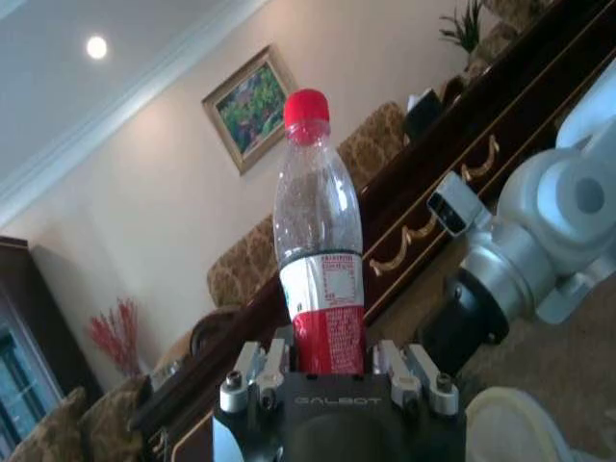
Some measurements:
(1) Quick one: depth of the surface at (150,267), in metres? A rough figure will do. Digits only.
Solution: 2.69
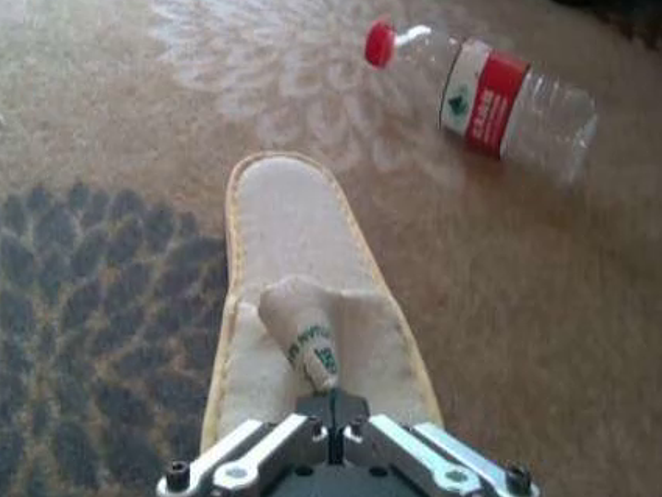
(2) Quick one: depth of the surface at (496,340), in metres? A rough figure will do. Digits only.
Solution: 0.31
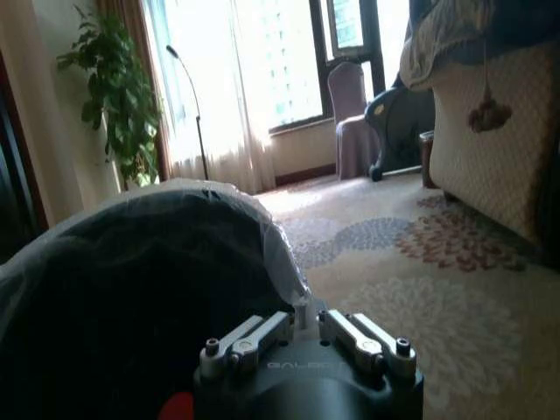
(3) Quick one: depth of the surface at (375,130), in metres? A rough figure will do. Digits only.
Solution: 2.33
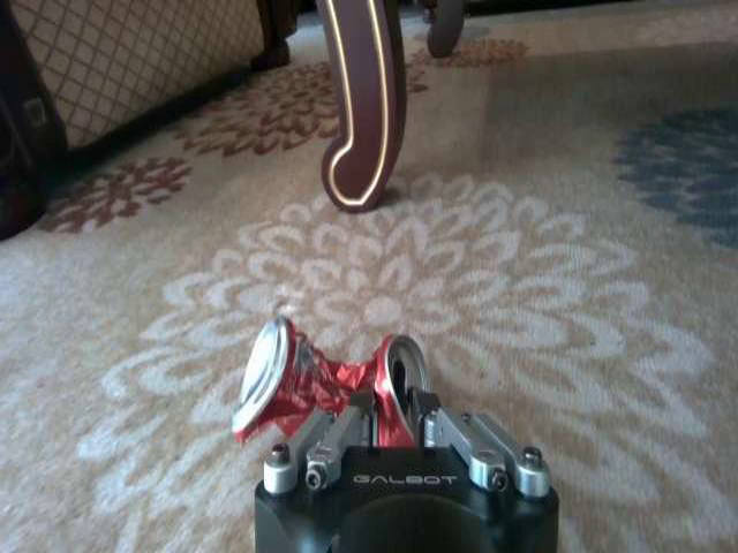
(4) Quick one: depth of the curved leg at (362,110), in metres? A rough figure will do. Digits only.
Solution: 0.39
